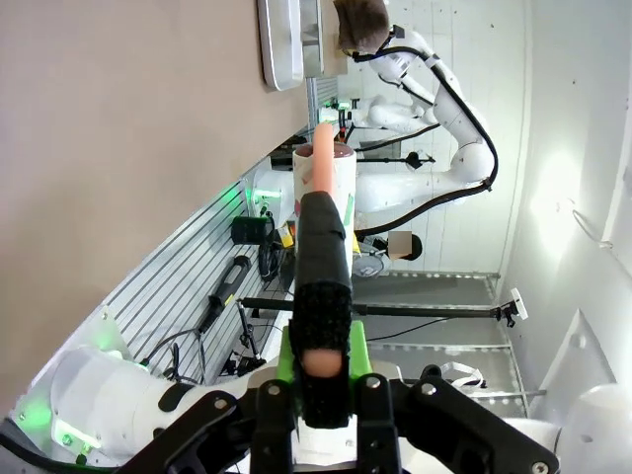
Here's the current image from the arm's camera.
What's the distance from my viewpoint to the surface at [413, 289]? The camera is 170.0 in from the surface at [413, 289].
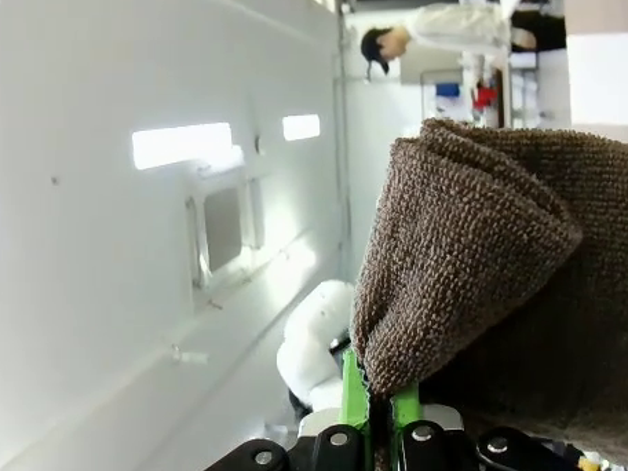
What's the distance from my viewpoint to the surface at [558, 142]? The camera is 4.5 in from the surface at [558, 142].
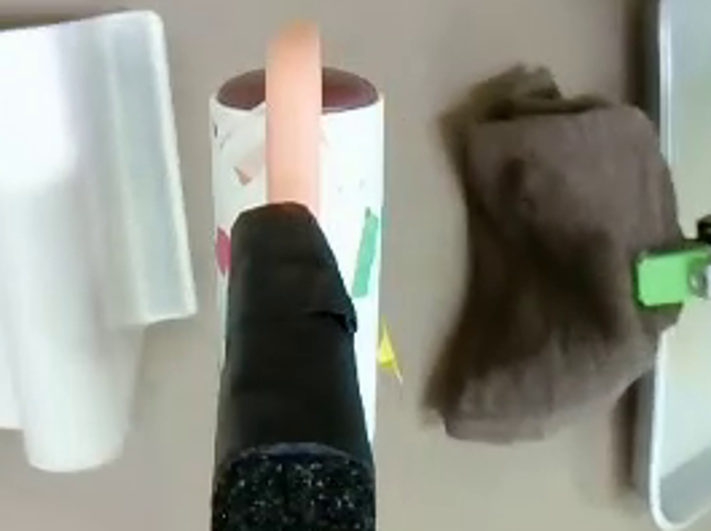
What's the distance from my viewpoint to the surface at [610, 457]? The camera is 22.4 in from the surface at [610, 457].
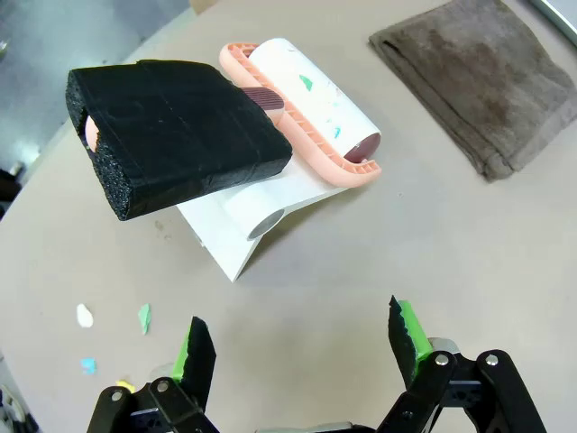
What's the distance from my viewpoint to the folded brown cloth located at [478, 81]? The camera is 8.9 in from the folded brown cloth located at [478, 81].
